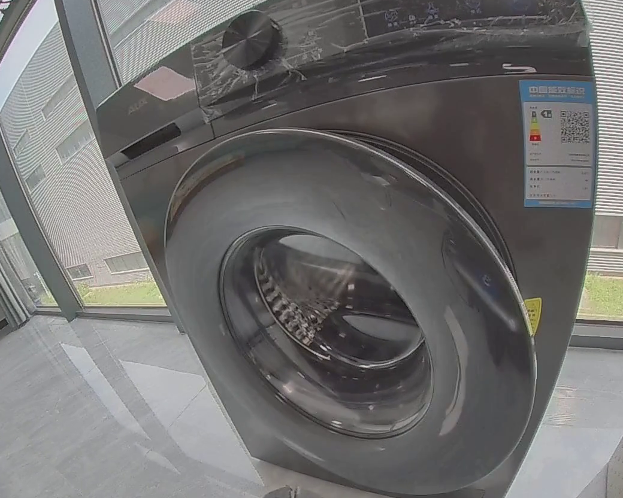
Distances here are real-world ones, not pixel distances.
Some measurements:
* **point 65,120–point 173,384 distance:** 150.4 cm
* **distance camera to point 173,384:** 104.7 cm
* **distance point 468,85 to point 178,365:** 130.0 cm
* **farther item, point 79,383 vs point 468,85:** Point 79,383
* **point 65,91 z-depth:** 129.2 cm
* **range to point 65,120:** 137.0 cm
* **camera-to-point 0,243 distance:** 233.8 cm
